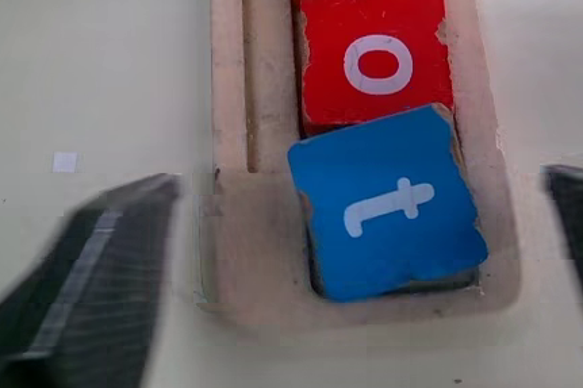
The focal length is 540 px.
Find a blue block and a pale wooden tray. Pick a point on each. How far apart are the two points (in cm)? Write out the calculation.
Blue block: pixel (391, 211), depth ≈ 9.7 cm
Pale wooden tray: pixel (256, 283), depth ≈ 10.2 cm
Difference in the image plane ≈ 2.9 cm
Depth difference = 10.2 − 9.7 = 0.5 cm
Total distance = √(difference in the image plane² + depth difference²) = √(2.9² + 0.5²) = 2.9 cm
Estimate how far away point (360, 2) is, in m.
0.114
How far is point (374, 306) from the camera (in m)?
0.100
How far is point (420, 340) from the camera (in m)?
0.098
